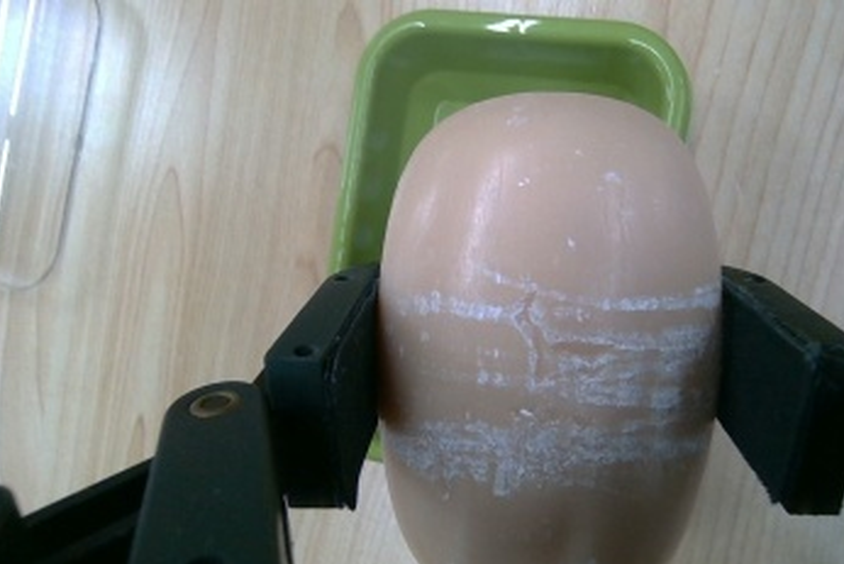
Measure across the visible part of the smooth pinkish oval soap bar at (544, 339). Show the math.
Real size ≈ 5.0 cm
Edge pixels: (381, 339), (715, 339)
Size in the image = 715 − 381 = 334 px
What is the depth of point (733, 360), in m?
0.08
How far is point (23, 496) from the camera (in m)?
0.22
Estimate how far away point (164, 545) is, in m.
0.05
